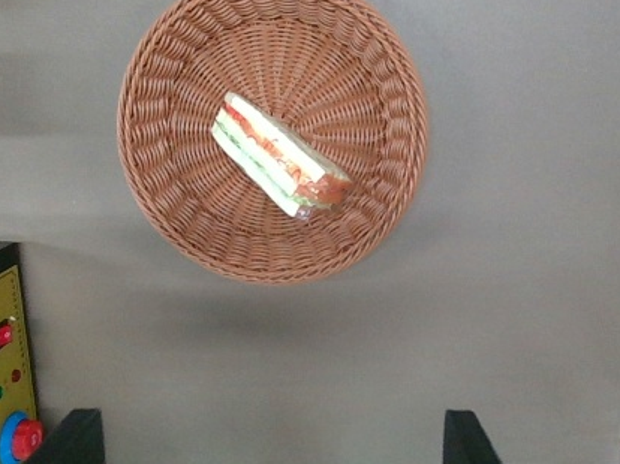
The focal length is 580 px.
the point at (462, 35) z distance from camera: 57.1 centimeters
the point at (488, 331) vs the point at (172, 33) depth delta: 10.4 centimeters
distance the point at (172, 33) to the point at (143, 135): 10.1 centimeters
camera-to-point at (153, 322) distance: 65.6 centimeters
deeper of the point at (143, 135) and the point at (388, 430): The point at (388, 430)
